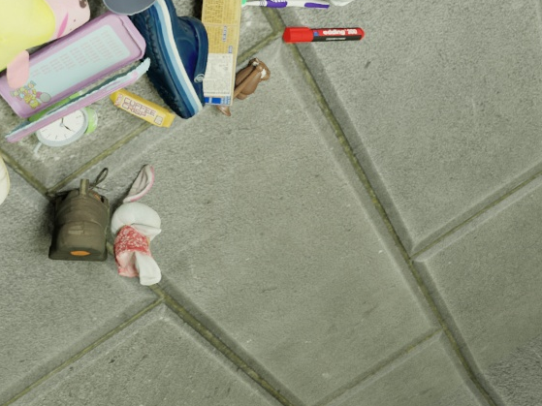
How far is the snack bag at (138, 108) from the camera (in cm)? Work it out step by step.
Edge pixels: (111, 94), (172, 122)
Real span parallel to the image plane ≈ 9.9 cm
Span in the image = sqrt((172 - 111)^2 + (122 - 94)^2) = 67 px
Focal length ≈ 890 px
Distance = focal length * real span / span in the image = 890 * 9.9 / 67 = 131.5 cm
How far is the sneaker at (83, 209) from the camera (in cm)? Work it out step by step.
Edge pixels: (102, 168), (96, 261)
Real span parallel to the image plane ≈ 14.6 cm
Span in the image = sqrt((102 - 96)^2 + (261 - 168)^2) = 93 px
Distance = focal length * real span / span in the image = 890 * 14.6 / 93 = 139.7 cm
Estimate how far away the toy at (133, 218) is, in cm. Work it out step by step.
Edge pixels: (143, 165), (143, 285)
Real span parallel to the image plane ≈ 18.8 cm
Span in the image = 285 - 165 = 120 px
Distance = focal length * real span / span in the image = 890 * 18.8 / 120 = 139.4 cm
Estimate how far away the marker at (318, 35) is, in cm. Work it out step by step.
Edge pixels: (282, 34), (364, 34)
Real span parallel to the image plane ≈ 12.8 cm
Span in the image = 364 - 282 = 82 px
Distance = focal length * real span / span in the image = 890 * 12.8 / 82 = 138.9 cm
